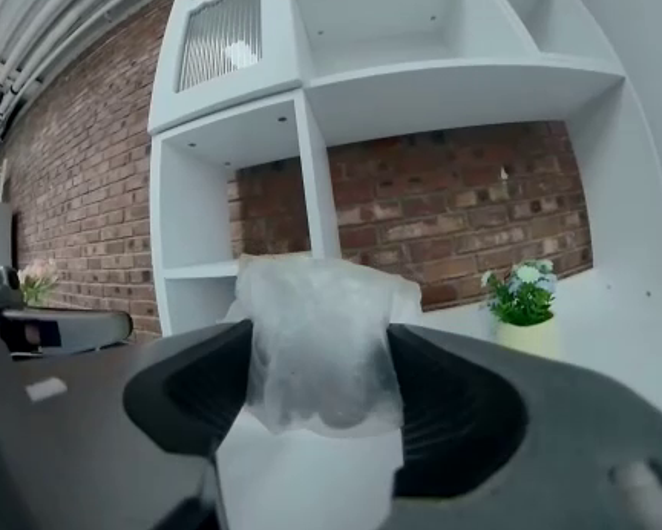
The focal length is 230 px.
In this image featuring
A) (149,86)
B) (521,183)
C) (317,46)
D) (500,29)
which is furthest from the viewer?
(149,86)

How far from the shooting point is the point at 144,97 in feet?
2.00

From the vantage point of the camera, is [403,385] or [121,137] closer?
[403,385]

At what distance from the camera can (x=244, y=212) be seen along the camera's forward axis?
614 mm

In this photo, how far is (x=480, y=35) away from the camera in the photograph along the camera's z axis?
28.3 cm

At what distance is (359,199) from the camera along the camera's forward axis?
1.889ft

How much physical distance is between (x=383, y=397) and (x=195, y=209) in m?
0.46

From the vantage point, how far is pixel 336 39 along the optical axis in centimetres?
43.1

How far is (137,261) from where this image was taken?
0.69 meters

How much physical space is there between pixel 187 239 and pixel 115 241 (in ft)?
2.10

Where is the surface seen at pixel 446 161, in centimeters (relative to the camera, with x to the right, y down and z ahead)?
(31.1, -26.1, 53.4)

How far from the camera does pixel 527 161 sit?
503 millimetres

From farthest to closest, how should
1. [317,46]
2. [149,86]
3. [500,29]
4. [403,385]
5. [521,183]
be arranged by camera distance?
[149,86] → [521,183] → [317,46] → [500,29] → [403,385]

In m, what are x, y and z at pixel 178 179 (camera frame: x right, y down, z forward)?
(-0.283, -0.146, 0.357)

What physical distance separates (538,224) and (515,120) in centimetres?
29.7

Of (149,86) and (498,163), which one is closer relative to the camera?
(498,163)

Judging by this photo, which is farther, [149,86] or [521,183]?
[149,86]

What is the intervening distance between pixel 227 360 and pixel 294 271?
1.68 inches

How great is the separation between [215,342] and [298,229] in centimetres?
54.4

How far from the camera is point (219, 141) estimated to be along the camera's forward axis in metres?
0.35

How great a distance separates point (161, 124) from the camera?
288 mm

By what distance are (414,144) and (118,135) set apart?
1138 mm

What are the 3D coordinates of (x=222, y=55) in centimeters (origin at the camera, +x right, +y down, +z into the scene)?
(-18.5, -34.3, 26.5)
